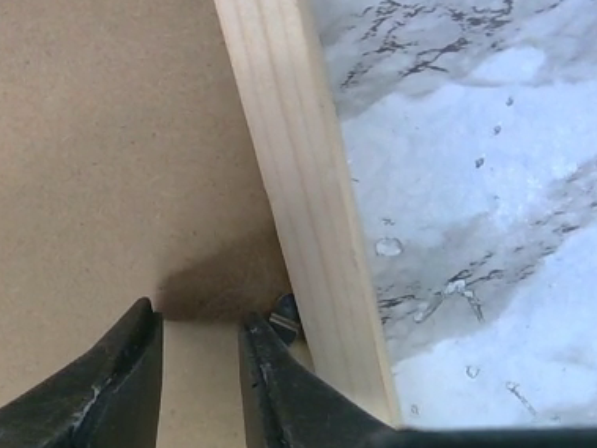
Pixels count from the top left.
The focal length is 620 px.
Input: The surface at (59, 35) — depth? [mm] Number only.
Output: 138
Input: Which is farther out, the surface at (248, 344) or the surface at (74, 410)?
Output: surface at (248, 344)
Input: Say how far the surface at (74, 410) is from the surface at (241, 287). [mm] Number only.
Output: 72
Input: What's the range from the camera to the surface at (380, 153)? [mm] Number only.
Output: 142
